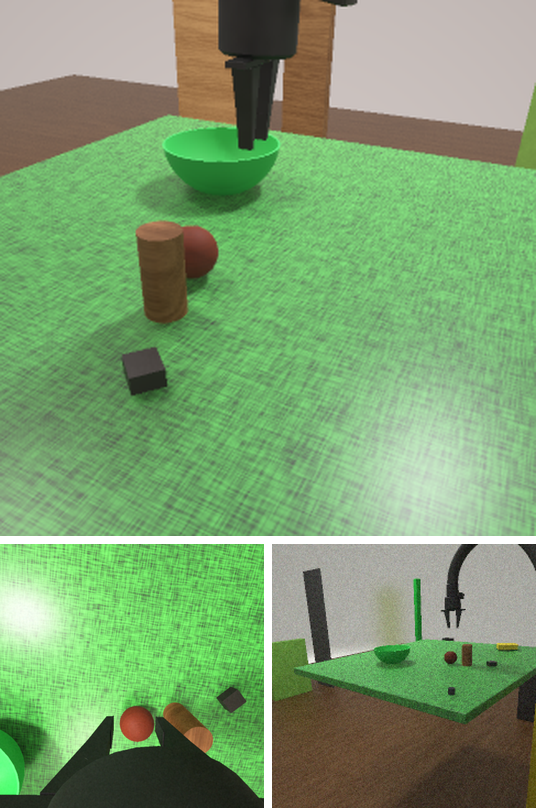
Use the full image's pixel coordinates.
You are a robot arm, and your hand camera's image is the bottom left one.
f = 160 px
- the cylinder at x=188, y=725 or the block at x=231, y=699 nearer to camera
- The cylinder.
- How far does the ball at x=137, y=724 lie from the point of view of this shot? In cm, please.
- 23.6 centimeters.
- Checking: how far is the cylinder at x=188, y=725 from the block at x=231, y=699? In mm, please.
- 118 millimeters.
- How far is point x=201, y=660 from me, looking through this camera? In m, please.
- 0.281 meters.
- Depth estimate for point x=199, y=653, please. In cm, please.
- 27.8 centimeters.
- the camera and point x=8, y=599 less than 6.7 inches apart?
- No.
